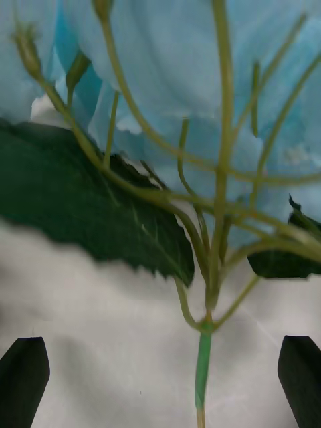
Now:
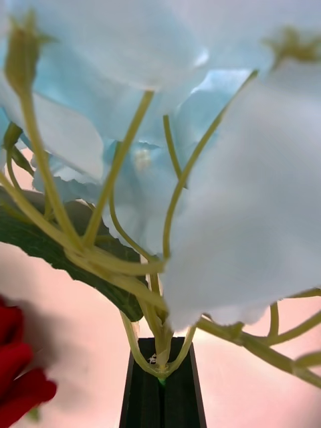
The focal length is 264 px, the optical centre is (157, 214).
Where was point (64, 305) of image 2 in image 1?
[16, 256]
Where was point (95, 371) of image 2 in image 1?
[49, 342]
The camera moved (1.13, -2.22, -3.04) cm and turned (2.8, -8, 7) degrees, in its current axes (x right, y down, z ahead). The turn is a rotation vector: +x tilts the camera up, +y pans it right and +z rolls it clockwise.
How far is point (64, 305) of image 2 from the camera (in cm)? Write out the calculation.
Match in image 1: (16, 256)
Lens distortion: small
With the camera's turn undone = (16, 256) rotated by (-2.8, 8, -7) degrees = (66, 280)
Shift in y = 280 - 305 = -25 px
Pixels from centre = 280 - 214 = 66 px
Depth = (focal length * move down - pixels from centre * move ahead) / shift = (264 * (-2.22) - 66 * (-3.04)) / (-25) = (-586.08 - (-200.64)) / (-25) = -385.44 / (-25) = 15.4 cm
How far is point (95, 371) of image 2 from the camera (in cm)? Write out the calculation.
Match in image 1: (49, 342)
Lens distortion: small
With the camera's turn undone = (49, 342) rotated by (-2.8, 8, -7) degrees = (104, 362)
Shift in x = 104 - 95 = 9 px, too small to triangulate
Estimated depth: about 14.9 cm
